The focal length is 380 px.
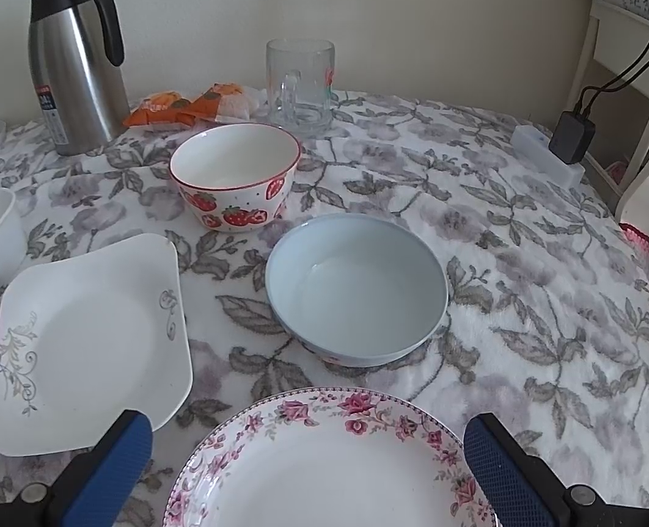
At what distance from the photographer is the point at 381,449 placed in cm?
20.2

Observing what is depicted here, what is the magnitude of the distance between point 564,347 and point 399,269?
6.30 inches

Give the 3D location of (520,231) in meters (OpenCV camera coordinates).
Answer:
(0.204, -0.037, 0.353)

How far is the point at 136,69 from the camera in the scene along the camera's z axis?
1.754 feet

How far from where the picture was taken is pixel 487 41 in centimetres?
51.1

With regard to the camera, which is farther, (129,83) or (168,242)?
(129,83)

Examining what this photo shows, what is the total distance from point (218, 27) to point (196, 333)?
0.505 metres

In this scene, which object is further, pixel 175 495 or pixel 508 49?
pixel 508 49

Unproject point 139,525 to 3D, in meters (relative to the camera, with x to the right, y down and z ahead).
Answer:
(-0.109, 0.152, 0.161)

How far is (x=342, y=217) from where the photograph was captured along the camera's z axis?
0.880 ft

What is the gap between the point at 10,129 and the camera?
0.531 meters

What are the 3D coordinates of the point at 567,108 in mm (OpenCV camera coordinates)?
(454, -302, 553)

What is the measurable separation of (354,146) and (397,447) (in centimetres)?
33.6

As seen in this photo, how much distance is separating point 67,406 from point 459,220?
0.369 meters

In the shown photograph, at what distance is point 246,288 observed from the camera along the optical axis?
28.5 cm

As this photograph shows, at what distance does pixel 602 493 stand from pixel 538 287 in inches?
7.38

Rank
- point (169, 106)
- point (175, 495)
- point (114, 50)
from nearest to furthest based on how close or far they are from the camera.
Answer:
point (175, 495)
point (114, 50)
point (169, 106)

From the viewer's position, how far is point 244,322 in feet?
0.868

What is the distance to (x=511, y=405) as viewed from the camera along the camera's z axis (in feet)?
0.748

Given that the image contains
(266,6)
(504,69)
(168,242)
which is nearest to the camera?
(168,242)

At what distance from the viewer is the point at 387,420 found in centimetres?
20.5

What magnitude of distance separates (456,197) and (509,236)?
0.232 ft
